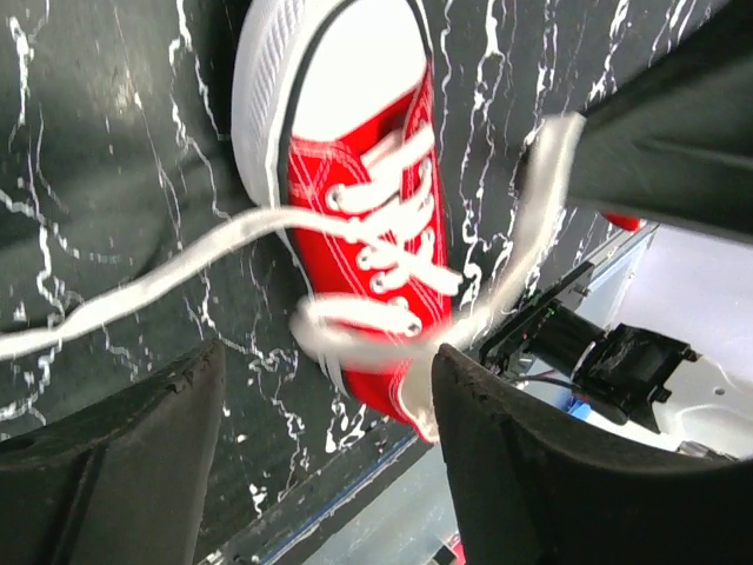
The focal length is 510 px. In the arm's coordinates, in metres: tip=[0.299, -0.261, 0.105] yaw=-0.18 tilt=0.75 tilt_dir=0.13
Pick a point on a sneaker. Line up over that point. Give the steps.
Sneaker: at (334, 152)
Spot straight below the gripper: (180, 228)
Error right in the picture ≈ 0.043 m
Error up in the picture ≈ 0.034 m
Picture right, in the arm's axes = (cos(yaw), sin(yaw)) = (cos(-0.18), sin(-0.18)) = (0.984, -0.179)
Picture up, in the arm's axes = (-sin(yaw), cos(yaw)) = (0.179, 0.984)
Move = error right × picture right + error up × picture up = 0.043 × (0.984, -0.179) + 0.034 × (0.179, 0.984) = (0.048, 0.026) m
Target = tip + move = (0.299, -0.261) + (0.048, 0.026) = (0.347, -0.235) m
Distance to move = √(0.048² + 0.026²) = 0.055 m
Lined up before the move (within 0.02 m)? 0.055 ≥ 0.02, so no
